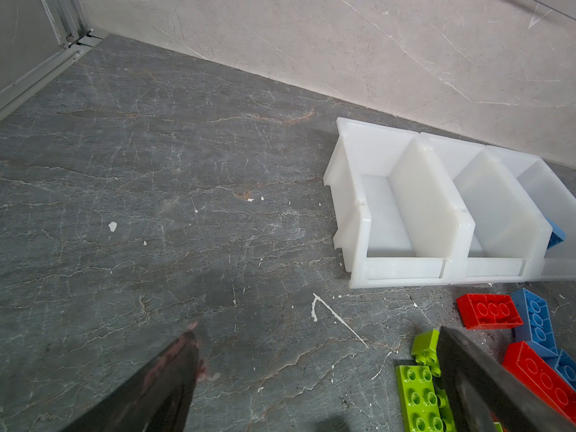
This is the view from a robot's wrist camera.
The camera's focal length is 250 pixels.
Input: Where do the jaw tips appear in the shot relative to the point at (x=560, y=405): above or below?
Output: above
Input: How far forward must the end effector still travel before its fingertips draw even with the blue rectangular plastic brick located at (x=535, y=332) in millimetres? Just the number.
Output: 125
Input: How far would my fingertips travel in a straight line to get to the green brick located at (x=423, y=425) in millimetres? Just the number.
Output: 178
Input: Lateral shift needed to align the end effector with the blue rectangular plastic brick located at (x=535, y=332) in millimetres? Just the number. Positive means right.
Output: +243
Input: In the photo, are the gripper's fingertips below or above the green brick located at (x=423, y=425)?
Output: above
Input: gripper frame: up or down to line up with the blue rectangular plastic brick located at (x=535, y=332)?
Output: down
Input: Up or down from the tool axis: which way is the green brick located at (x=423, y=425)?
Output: down
